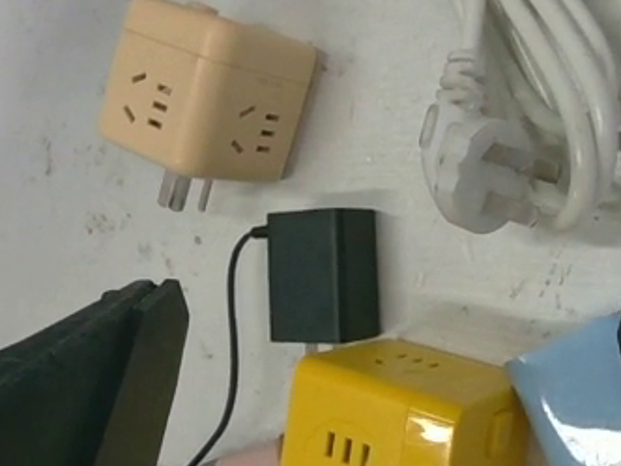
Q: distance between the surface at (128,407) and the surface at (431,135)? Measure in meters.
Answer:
0.148m
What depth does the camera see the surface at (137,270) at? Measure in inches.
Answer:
15.3in
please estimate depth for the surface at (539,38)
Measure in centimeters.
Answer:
23.7cm
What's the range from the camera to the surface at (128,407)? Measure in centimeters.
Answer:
12.8cm
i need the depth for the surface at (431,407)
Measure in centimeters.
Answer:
23.1cm
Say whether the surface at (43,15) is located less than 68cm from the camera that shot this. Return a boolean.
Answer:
True
